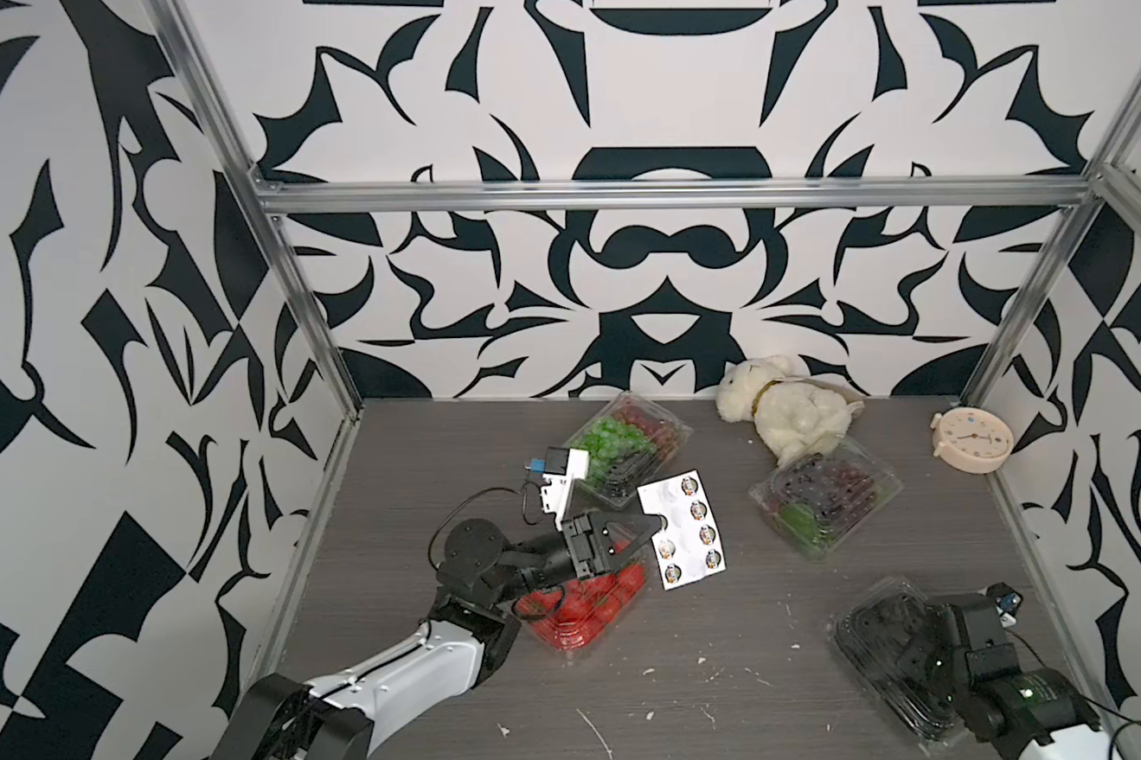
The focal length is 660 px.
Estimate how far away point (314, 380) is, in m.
1.163
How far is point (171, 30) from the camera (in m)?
0.770
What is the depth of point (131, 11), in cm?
74.4
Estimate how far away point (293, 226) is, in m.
0.992
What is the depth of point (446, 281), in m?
1.073
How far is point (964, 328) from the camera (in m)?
1.144
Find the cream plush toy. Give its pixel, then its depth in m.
(798, 411), 1.063 m
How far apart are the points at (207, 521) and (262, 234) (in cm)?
43.0
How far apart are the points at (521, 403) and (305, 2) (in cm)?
65.9
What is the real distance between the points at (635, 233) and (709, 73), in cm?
24.5
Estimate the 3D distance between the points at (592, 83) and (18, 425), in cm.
72.8
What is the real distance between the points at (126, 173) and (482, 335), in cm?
53.0
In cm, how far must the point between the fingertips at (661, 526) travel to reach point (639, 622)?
28.8
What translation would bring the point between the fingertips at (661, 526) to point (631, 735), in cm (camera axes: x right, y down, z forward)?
-3.4, 28.5, 14.3
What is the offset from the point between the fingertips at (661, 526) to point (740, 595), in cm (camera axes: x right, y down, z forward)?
12.8, 12.6, 26.7
